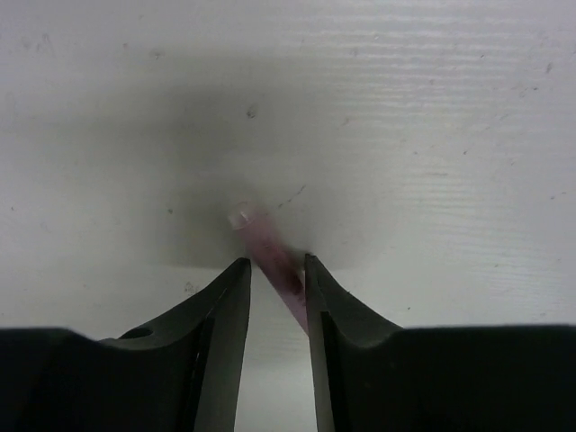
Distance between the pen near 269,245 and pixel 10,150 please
Just about 0.104 m.
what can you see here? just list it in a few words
pinkish stick-like object, black gripper fingers, scuffed pale surface
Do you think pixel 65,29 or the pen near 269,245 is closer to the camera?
Closer: pixel 65,29
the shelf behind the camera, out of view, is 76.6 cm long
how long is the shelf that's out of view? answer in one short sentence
the shelf is 76.6 cm long.
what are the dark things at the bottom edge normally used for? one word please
gripping
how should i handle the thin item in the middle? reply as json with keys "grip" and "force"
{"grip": "pinch it across its narrow sides", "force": "gentle"}
